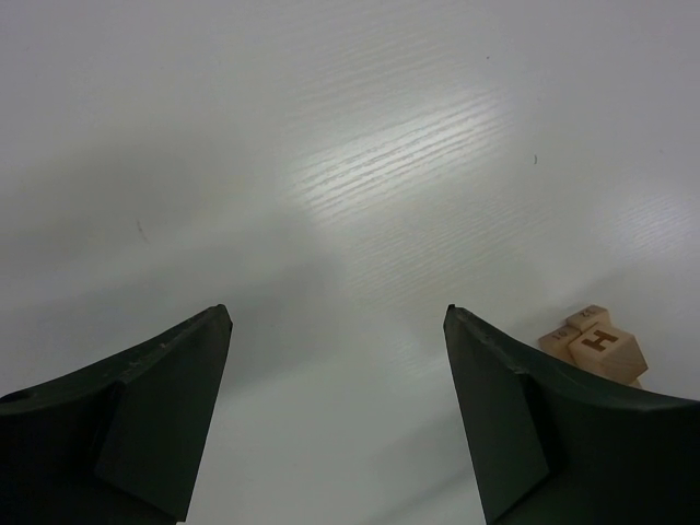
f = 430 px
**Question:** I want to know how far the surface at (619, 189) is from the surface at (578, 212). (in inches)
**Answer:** 1.4

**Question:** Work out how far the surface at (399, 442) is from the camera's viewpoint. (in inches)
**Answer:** 11.6

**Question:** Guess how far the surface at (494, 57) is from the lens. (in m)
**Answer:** 0.264

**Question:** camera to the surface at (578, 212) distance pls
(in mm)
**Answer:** 296

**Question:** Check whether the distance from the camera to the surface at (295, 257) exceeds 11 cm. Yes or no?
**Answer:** yes

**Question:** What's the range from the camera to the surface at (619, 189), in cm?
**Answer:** 30.1

